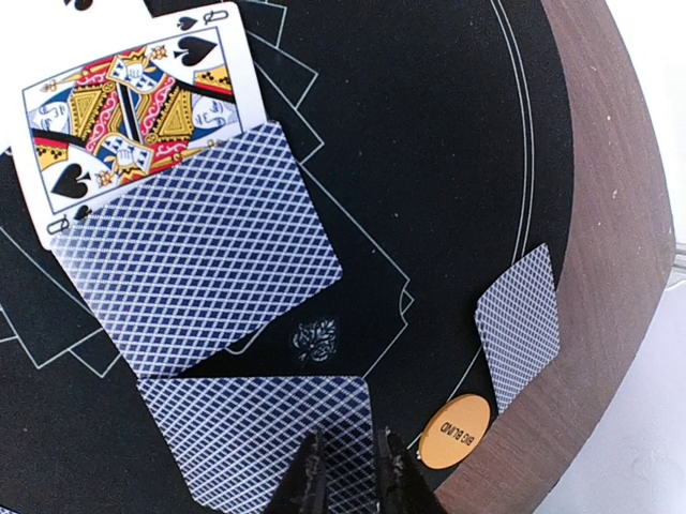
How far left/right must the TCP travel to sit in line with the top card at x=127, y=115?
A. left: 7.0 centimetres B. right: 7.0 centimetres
A
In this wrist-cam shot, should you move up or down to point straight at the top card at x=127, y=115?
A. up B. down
A
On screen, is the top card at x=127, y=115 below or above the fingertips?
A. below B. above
B
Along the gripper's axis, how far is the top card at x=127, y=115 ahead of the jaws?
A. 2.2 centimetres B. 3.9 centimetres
B
